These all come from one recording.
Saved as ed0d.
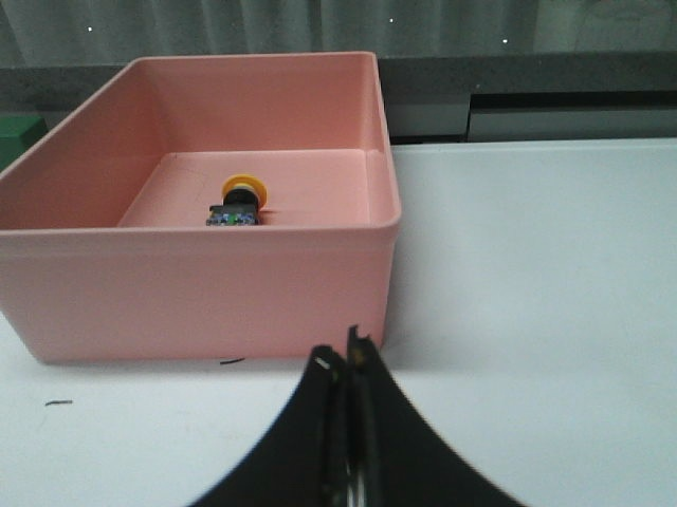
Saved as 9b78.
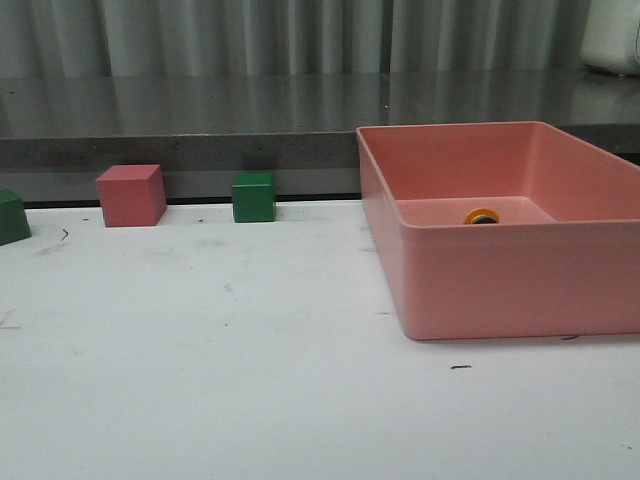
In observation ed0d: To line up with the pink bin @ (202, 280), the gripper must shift left.
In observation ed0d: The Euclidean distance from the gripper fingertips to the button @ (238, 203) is 324 mm.
